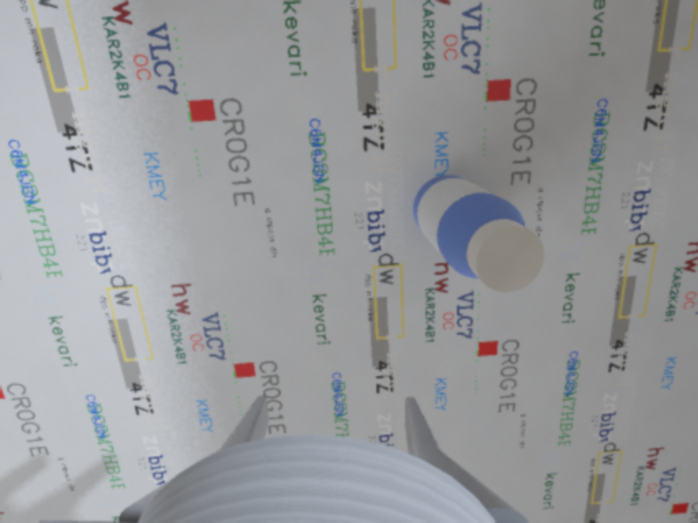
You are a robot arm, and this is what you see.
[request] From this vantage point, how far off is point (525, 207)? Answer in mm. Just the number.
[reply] 299
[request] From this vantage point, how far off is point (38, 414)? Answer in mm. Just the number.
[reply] 329
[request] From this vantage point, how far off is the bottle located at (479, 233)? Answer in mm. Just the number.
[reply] 199
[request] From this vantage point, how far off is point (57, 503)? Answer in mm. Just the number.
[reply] 356
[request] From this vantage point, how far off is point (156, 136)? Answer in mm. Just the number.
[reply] 271
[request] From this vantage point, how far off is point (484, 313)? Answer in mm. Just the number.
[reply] 323
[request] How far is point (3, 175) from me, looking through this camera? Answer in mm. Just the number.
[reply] 273
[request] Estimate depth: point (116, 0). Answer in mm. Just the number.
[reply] 247
